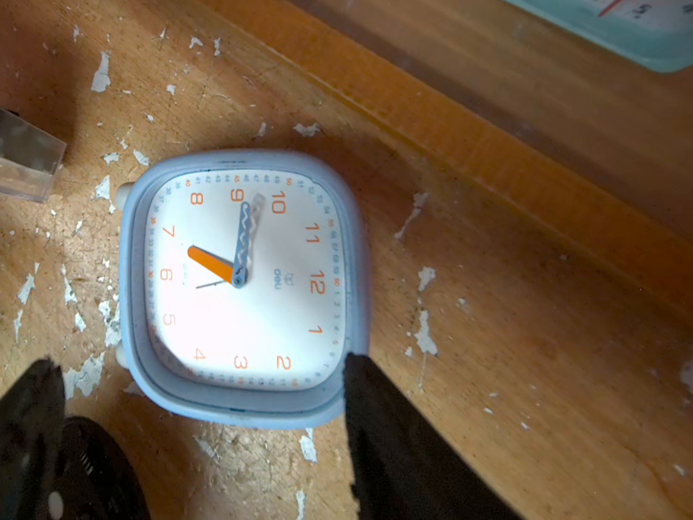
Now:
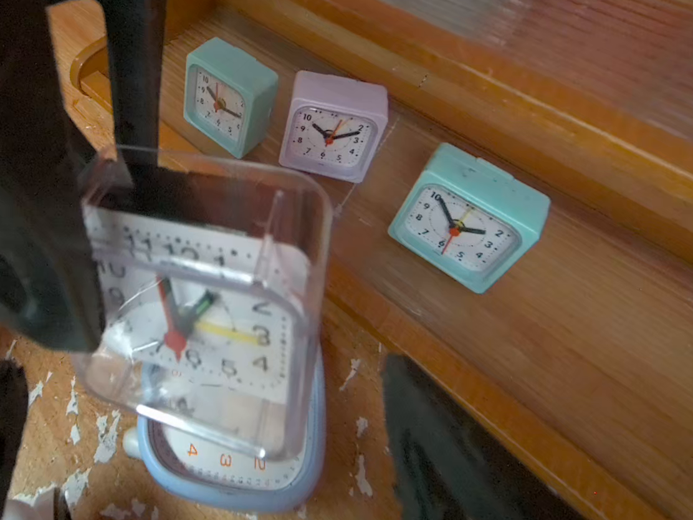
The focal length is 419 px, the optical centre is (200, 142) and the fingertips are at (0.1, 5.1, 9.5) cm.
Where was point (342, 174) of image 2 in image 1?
out of view
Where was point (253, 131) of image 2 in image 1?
out of view
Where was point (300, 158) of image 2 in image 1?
out of view
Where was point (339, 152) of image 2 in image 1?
out of view
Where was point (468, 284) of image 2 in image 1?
[646, 61]
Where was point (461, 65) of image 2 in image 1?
out of view
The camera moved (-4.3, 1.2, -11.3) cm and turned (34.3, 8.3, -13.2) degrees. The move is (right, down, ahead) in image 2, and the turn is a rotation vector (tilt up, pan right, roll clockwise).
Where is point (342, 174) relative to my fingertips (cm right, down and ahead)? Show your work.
In image 1: out of view, so can't triangulate
Depth ≈ 29.7 cm
Right of the camera ≈ 10.1 cm
Down from the camera ≈ 2.1 cm
From the fingertips = (right, down, depth) - fingertips = (10.1, 2.1, 29.7) - (0.1, 5.1, 9.5) = (10.0, -3.0, 20.2) cm
Between the fingers? no
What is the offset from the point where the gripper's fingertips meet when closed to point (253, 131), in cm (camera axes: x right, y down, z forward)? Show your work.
In image 1: out of view, so can't triangulate
Depth ≈ 30.1 cm
Right of the camera = (x - centre x) · depth / focal length = (253 - 200) · 30.1 / 419 = 3.8 cm
Down from the camera = (y - centre y) · depth / focal length = (131 - 142) · 30.1 / 419 = -0.8 cm
From the fingertips = (right, down, depth) - fingertips = (3.8, -0.8, 30.1) - (0.1, 5.1, 9.5) = (3.7, -5.9, 20.6) cm
Between the fingers? no
